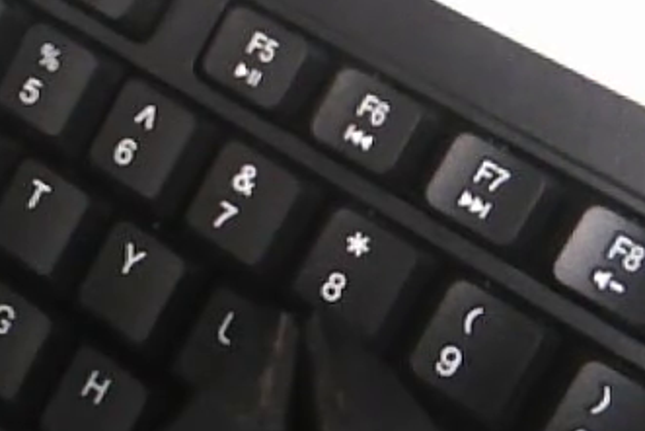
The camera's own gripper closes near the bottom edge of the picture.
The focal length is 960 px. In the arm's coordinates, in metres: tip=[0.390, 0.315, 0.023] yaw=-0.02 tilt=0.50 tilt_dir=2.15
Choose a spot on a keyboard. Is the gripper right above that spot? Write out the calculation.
Keyboard: at (30, 119)
Spot straight below the gripper: (328, 405)
Error right in the picture ≈ -0.050 m
Error up in the picture ≈ 0.041 m
Picture right, in the arm's axes = (cos(yaw), sin(yaw)) = (cos(-0.02), sin(-0.02)) = (1.000, -0.020)
Picture up, in the arm's axes = (-sin(yaw), cos(yaw)) = (0.020, 1.000)
Move = error right × picture right + error up × picture up = -0.050 × (1.000, -0.020) + 0.041 × (0.020, 1.000) = (-0.049, 0.042) m
Target = tip + move = (0.390, 0.315) + (-0.049, 0.042) = (0.341, 0.357) m
Length of the move = √((-0.049)² + 0.042²) = 0.065 m
Lined up (within 0.02 m)? 0.065 ≥ 0.02, so no
